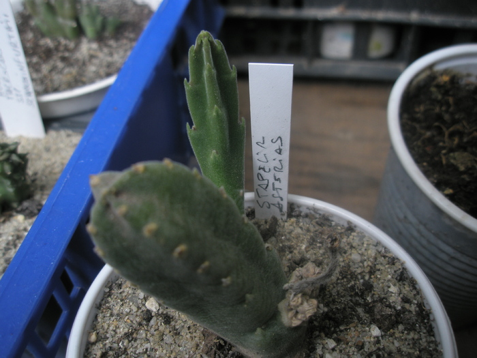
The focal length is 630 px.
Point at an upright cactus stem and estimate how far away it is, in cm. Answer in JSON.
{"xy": [216, 116], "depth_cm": 18.1}
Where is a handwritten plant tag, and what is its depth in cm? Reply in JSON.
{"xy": [270, 136], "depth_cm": 19.6}
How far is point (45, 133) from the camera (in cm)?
27.7
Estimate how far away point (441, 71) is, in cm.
27.7
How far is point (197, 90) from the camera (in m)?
0.18
